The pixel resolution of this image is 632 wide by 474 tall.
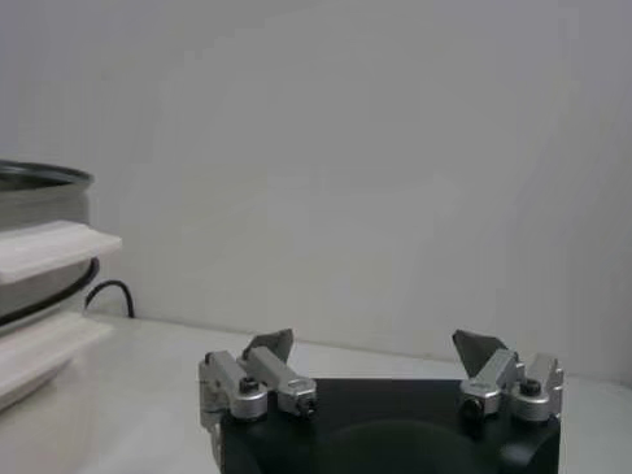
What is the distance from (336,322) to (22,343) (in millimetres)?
364

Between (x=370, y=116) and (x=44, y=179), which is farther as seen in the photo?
(x=370, y=116)

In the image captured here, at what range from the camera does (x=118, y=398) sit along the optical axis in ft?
1.45

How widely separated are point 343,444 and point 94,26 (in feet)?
2.02

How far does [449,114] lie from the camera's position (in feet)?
1.57

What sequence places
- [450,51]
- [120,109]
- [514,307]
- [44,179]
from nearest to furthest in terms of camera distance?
[44,179] < [450,51] < [514,307] < [120,109]

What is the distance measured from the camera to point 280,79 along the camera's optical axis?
1.690 ft

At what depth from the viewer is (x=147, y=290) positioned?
1.998 feet

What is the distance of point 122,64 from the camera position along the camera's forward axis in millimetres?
561

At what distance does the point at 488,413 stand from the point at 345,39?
1.486 feet

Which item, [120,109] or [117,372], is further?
[120,109]

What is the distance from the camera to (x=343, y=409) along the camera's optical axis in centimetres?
14.6

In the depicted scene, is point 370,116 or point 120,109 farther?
point 120,109

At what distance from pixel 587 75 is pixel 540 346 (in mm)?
323

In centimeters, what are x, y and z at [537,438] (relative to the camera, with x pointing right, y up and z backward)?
(7.0, -6.3, -12.7)

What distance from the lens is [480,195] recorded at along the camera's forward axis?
488 mm

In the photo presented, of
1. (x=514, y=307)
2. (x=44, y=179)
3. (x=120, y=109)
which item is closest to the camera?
(x=44, y=179)

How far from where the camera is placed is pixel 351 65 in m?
0.49

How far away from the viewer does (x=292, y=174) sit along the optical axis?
53.2cm

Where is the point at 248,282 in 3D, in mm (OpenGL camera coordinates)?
(-88, -60, -573)

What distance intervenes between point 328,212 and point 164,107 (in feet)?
0.82

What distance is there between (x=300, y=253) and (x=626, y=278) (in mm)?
398

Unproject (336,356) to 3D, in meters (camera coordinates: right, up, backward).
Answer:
(0.027, -0.151, -0.537)
